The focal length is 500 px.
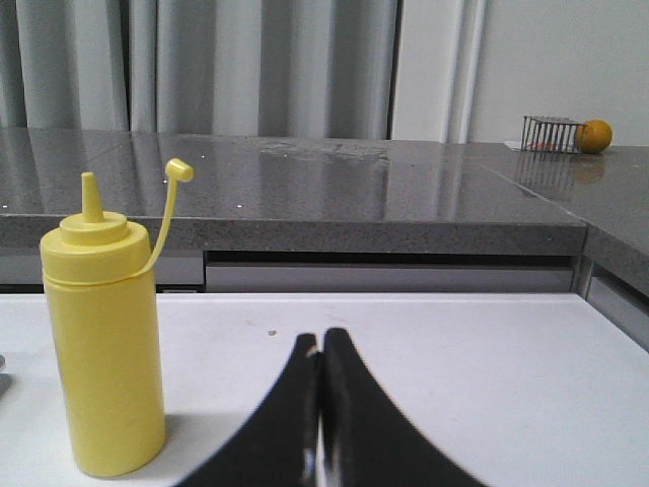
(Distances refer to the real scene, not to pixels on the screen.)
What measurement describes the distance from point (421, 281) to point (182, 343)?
0.963 ft

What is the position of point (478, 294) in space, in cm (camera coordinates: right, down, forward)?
(19.3, 7.7, 61.7)

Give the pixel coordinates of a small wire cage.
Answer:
(551,133)

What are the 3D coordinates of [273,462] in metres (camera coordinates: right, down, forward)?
(-0.006, 0.030, 0.065)

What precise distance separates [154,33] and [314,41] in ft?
1.116

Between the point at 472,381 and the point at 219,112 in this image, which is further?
the point at 219,112

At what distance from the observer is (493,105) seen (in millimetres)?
1160

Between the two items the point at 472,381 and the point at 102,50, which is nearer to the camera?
the point at 472,381

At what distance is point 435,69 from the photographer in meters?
1.129

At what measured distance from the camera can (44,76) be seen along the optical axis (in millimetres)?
1072

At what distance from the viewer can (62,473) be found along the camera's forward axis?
0.336 metres

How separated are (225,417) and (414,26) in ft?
3.158

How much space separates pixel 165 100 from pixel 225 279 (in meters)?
0.633

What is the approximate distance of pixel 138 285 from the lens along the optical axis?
304mm

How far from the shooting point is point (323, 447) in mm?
102

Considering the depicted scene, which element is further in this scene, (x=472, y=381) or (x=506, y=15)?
(x=506, y=15)

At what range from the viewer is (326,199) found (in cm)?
66.1

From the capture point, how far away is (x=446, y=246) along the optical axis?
1.948ft

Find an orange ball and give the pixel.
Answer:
(595, 137)
